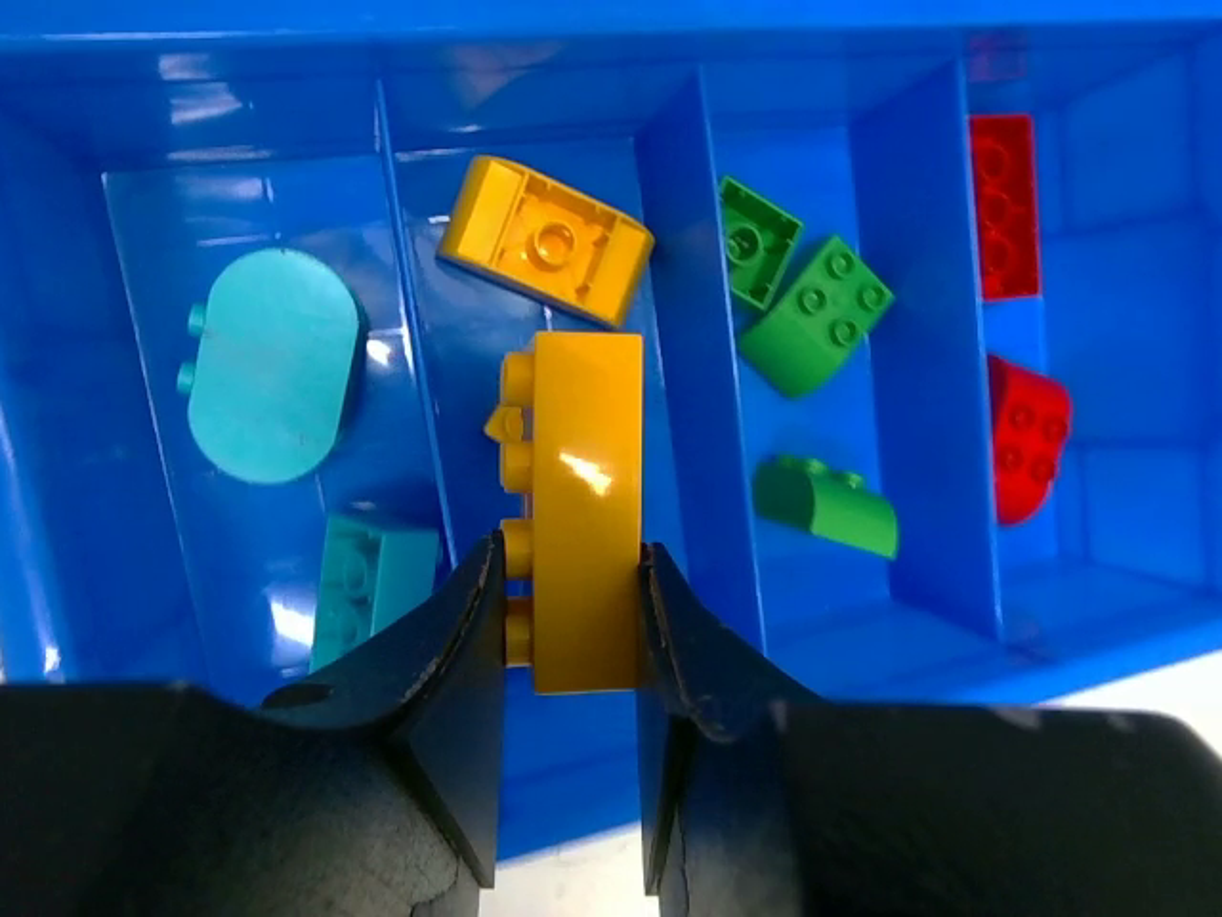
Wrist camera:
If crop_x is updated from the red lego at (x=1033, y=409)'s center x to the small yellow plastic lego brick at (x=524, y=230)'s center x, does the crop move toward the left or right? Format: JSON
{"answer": "left"}

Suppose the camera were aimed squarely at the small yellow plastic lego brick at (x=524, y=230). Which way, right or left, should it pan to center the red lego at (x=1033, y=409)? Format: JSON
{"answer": "right"}

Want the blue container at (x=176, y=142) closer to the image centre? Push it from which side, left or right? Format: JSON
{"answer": "left"}

